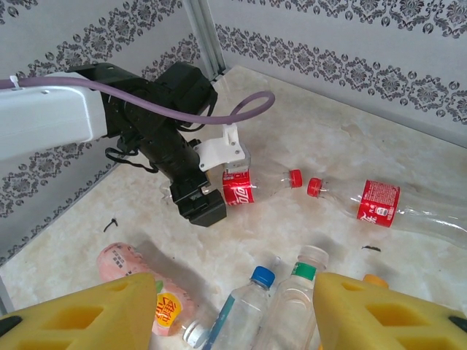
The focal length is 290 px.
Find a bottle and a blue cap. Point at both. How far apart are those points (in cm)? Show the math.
Bottle: at (234, 331), depth ≈ 36.6 cm
Blue cap: at (263, 275), depth ≈ 39.4 cm
Gap in the image plane ≈ 7.5 cm
Depth gap = 39.4 - 36.6 = 2.8 cm
Total distance = √(gap in the image plane² + depth gap²) = √(7.5² + 2.8²) = 8.0 cm
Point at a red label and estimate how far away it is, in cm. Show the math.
Pixel: (380, 197)
Edge pixels: (373, 223), (384, 183)
Size in pixels = √((384 - 373)² + (223 - 183)²) = 41 px
True size ≈ 5.9 cm
Depth = focal length · true size / size in pixels = 290 · 5.9 / 41 = 41.7 cm
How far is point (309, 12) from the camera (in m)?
0.51
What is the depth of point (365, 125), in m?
0.55
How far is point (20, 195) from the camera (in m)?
0.58
